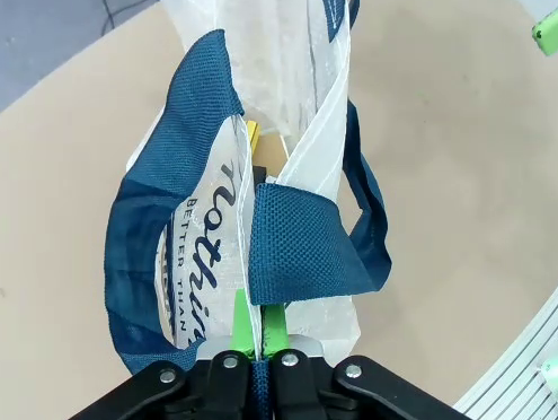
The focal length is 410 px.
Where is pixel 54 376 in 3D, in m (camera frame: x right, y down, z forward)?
(-0.236, 0.176, 0.362)

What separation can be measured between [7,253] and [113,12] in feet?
4.569

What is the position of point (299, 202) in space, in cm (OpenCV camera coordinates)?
(0.6, -0.2, 12.8)

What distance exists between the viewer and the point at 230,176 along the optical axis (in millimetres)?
141

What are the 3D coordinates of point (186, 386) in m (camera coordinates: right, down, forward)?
(-0.024, 0.047, 0.099)

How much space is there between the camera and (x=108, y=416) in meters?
0.083

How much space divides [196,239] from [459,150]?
0.389 m

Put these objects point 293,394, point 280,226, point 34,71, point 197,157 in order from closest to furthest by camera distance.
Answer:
point 293,394 → point 280,226 → point 197,157 → point 34,71

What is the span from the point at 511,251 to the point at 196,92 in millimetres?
433

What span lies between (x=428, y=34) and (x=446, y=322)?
1.171 ft

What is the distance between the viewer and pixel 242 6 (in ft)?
0.529

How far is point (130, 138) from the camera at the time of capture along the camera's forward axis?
0.418 m

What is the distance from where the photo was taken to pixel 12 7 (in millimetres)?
1395

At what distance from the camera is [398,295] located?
412 millimetres

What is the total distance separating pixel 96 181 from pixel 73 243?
0.071 metres

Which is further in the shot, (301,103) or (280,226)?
(301,103)

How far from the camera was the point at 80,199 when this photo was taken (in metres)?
0.401

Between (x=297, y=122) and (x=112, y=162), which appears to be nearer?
(x=297, y=122)

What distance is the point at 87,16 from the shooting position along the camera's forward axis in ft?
4.637

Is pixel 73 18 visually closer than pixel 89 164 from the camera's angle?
No

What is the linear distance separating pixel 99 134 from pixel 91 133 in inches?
0.39

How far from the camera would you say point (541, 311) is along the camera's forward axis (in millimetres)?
584

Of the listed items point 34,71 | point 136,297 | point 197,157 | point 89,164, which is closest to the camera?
point 197,157
